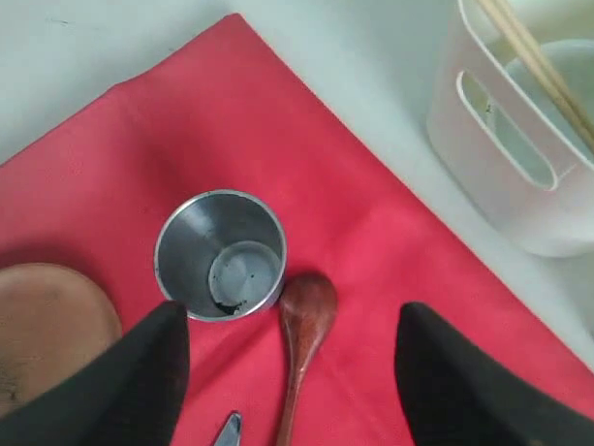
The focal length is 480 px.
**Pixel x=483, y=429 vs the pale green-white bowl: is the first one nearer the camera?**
yes

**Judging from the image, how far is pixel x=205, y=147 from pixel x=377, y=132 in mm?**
about 137 millimeters

